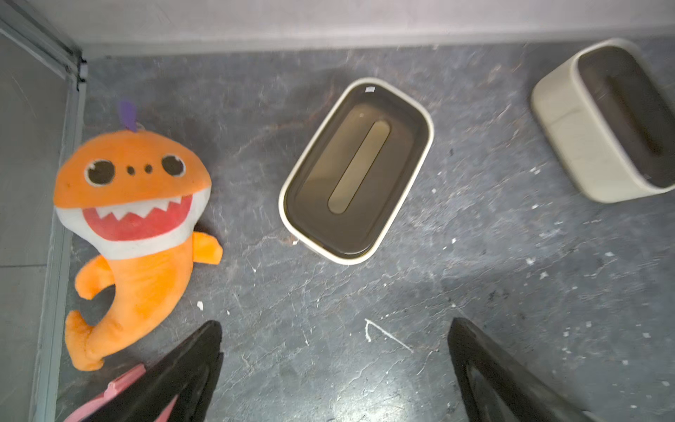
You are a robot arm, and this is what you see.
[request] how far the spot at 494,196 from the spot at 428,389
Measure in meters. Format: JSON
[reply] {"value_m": 0.254}
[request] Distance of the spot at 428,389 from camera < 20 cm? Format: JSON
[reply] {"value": false}
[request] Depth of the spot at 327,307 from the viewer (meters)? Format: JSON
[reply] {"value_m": 0.294}
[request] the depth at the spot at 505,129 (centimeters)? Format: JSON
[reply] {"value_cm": 36.3}
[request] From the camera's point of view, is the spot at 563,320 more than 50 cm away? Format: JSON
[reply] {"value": false}
